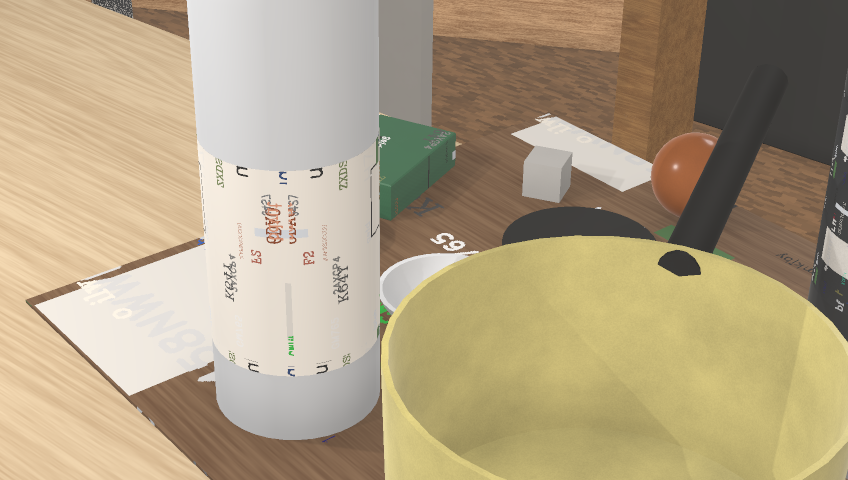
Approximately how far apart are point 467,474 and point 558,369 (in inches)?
7.50

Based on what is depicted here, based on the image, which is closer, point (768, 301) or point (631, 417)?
point (768, 301)

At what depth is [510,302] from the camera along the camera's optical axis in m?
0.69

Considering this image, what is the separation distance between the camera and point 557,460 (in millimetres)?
715

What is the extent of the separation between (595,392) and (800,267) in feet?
0.74

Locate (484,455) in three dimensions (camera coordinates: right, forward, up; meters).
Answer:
(0.030, 0.718, -0.108)

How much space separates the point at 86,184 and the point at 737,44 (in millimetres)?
2366

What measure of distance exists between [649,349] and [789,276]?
0.21 metres

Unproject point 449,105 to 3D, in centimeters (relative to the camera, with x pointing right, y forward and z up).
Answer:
(5.9, 333.6, 31.4)

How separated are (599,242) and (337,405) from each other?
15.9 centimetres

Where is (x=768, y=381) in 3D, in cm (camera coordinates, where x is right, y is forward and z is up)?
(16.2, 67.1, -6.6)

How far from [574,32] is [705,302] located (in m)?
3.00

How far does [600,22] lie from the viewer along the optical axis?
141.56 inches

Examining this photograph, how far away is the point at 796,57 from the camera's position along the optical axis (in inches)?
119.70

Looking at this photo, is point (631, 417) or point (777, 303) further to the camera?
point (631, 417)

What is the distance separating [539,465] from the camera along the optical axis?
28.01 inches

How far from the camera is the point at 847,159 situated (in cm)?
74.0

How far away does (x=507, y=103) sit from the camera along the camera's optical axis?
131.88 inches

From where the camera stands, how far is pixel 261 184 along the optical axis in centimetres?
66.0

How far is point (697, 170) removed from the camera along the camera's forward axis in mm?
902
